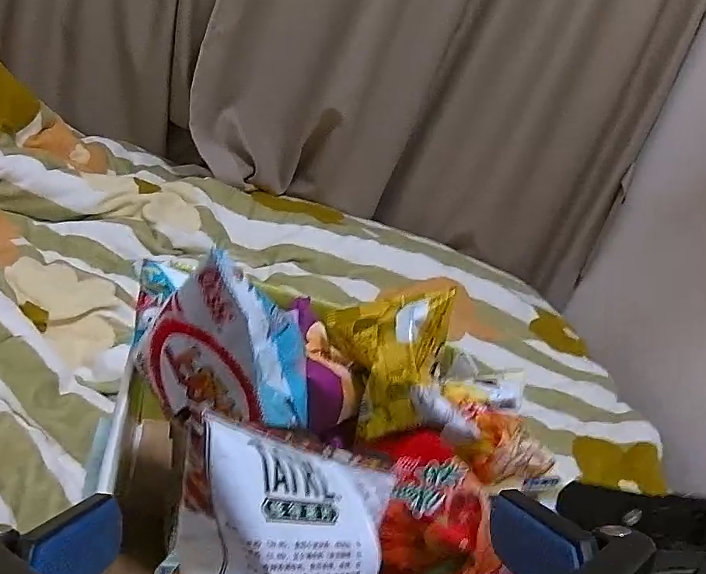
Determine the distance from the white bag at pixel (293, 526) to the spot at (535, 228).
[1] 5.4 feet [2] 3.4 feet

1

What distance separates the white bag at pixel (293, 526) from the camera?
[1] 0.8 feet [2] 0.5 feet [3] 0.3 feet [4] 1.2 feet

2

How far does the spot at (630, 257) lie from the point of view of this shot?
[1] 2.5 feet [2] 5.0 feet

2

Would you say the spot at (535, 228) or the spot at (71, 115) is farther from the camera?
[1] the spot at (535, 228) [2] the spot at (71, 115)

1

